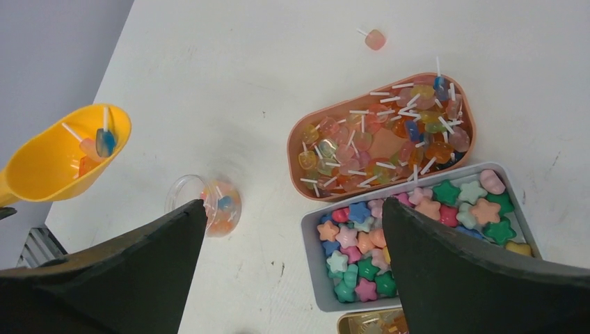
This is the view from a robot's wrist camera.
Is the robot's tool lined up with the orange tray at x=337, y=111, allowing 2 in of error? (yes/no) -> no
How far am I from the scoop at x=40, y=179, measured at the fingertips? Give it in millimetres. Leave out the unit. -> 242
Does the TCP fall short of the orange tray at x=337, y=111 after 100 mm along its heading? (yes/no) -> yes
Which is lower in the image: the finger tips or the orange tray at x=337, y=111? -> the finger tips
